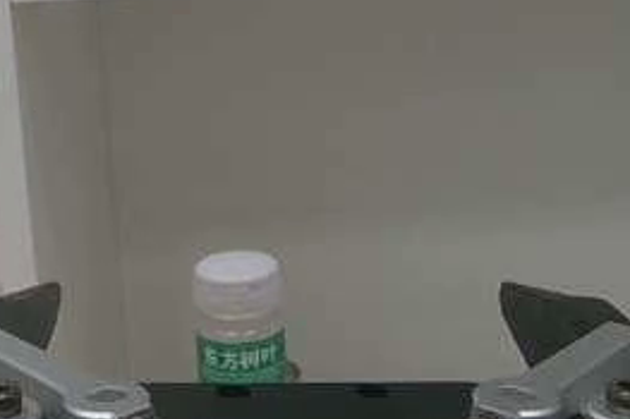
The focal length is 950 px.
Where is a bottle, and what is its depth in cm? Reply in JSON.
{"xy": [238, 286], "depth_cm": 41.8}
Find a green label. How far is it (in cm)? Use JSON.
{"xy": [255, 360], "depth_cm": 42.1}
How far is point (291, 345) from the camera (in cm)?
68.7
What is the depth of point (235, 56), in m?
0.65
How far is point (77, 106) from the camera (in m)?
0.56
